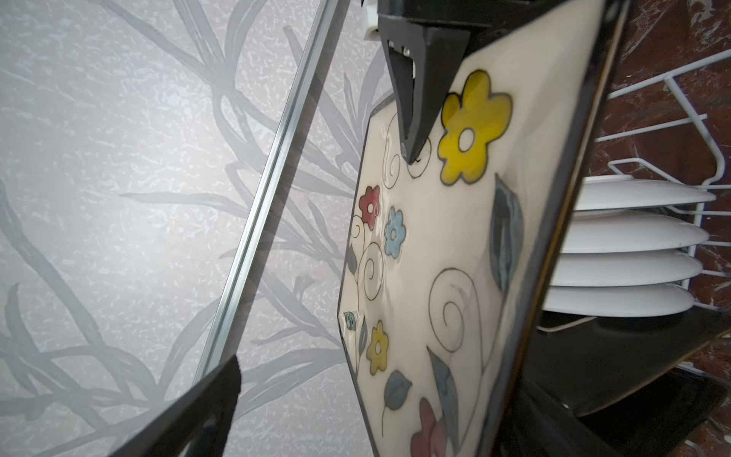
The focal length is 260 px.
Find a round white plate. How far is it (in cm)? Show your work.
Pixel: (648, 267)
Edges: (625, 252), (627, 285)
Span in the image = √((627 - 625)² + (285 - 252)²) = 33 px
Actual span ≈ 2.1 cm
Distance = focal length · actual span / span in the image = 260 · 2.1 / 33 = 16.5 cm
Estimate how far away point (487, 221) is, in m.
0.096
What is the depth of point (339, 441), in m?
0.550
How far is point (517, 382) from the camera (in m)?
0.076
